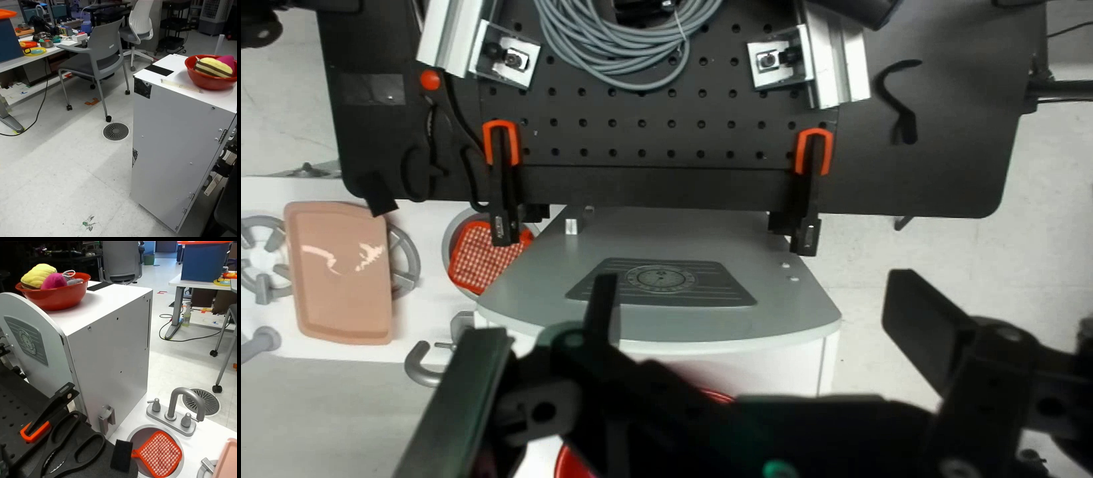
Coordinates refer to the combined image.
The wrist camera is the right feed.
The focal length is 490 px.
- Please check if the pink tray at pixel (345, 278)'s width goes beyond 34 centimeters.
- no
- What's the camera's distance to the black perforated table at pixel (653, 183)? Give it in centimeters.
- roughly 43.7 centimeters
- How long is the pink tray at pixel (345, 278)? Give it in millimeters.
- roughly 221 millimeters
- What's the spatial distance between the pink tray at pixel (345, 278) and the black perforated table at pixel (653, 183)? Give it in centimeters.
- roughly 55.7 centimeters
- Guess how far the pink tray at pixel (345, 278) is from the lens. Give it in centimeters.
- roughly 72.5 centimeters
